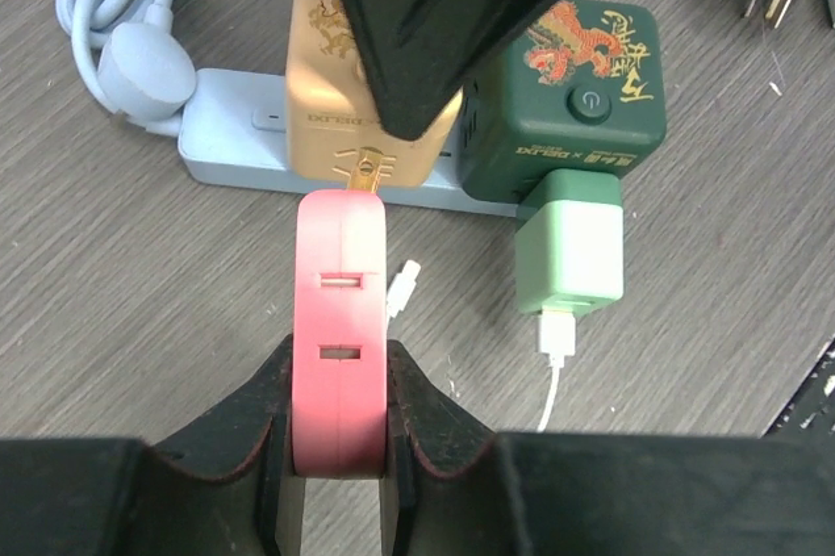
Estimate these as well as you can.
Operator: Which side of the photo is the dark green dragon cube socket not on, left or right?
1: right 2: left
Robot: 2: left
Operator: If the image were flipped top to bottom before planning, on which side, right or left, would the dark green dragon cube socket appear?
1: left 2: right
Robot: 2: right
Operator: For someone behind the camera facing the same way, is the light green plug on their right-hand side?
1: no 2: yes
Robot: 2: yes
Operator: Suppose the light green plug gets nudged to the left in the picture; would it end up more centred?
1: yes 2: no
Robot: 1: yes
